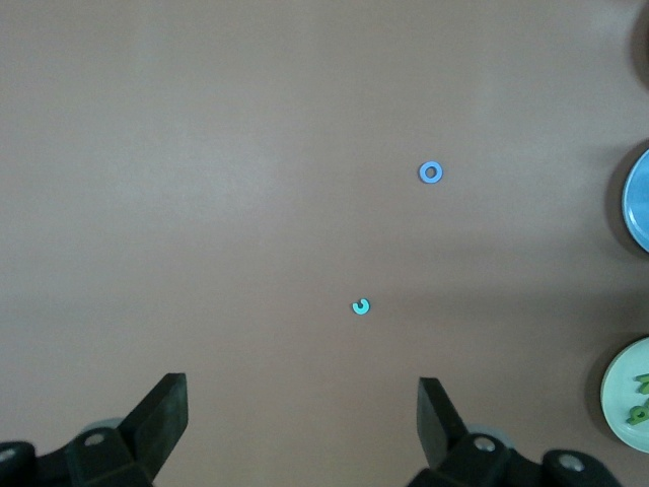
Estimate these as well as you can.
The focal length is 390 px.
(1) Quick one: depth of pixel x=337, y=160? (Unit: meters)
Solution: Close to 0.607 m.
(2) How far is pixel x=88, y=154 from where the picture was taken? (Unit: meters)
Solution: Roughly 0.614 m.
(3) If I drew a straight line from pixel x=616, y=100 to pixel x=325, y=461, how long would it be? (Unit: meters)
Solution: Close to 0.732 m.
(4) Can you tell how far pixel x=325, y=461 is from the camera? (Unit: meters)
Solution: 0.658 m or so.
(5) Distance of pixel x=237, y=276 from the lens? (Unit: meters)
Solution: Somewhere near 0.629 m.
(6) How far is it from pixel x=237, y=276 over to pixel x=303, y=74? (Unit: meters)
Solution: approx 0.329 m
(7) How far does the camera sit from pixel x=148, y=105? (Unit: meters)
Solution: 0.604 m or so.
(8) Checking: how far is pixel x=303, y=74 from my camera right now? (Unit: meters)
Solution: It's about 0.595 m away.
